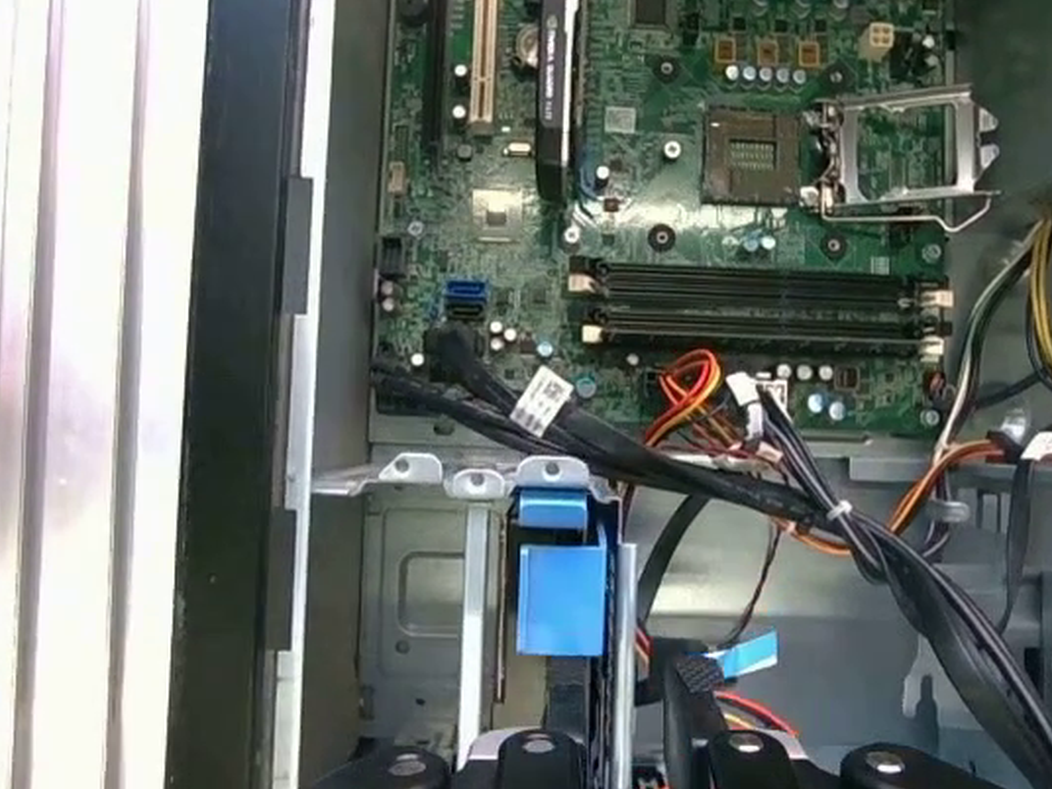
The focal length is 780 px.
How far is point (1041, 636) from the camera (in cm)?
33.1
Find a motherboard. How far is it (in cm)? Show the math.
Pixel: (619, 85)
Opposite edges: (384, 170), (842, 174)
Apparent span = √((842 - 384)² + (174 - 170)²) = 458 px
True span ≈ 19.4 cm
Depth = focal length · true span / apparent span = 780 · 19.4 / 458 = 33.0 cm
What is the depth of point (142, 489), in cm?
34.2
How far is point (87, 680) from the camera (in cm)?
33.8
